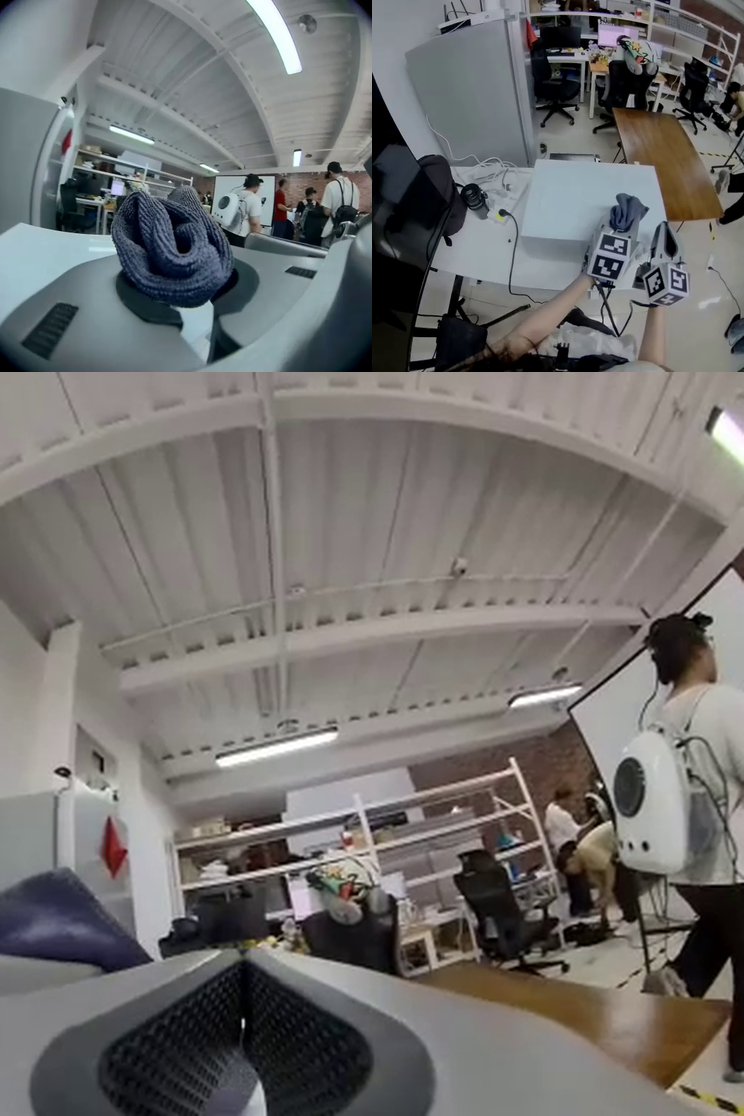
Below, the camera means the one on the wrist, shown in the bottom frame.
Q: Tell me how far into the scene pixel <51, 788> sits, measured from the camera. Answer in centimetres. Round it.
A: 100 centimetres, roughly.
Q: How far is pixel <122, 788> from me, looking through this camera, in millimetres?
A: It's roughly 1627 millimetres from the lens.
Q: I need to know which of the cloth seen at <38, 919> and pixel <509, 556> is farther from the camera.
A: Pixel <509, 556> is further away.
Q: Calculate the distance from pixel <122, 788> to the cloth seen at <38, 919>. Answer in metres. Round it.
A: Around 2.09 metres.
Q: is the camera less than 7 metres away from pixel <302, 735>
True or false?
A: True
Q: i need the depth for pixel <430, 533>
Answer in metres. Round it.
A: Its depth is about 2.13 metres.
